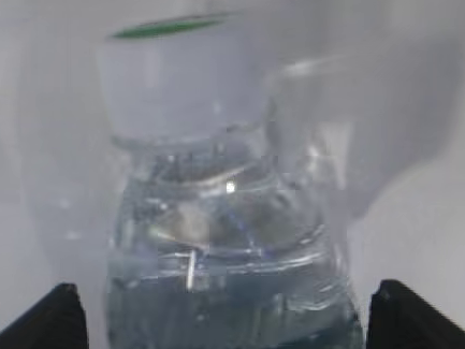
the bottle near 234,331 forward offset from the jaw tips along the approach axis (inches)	0.5
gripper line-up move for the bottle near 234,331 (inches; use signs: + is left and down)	[-0.1, 0.8]
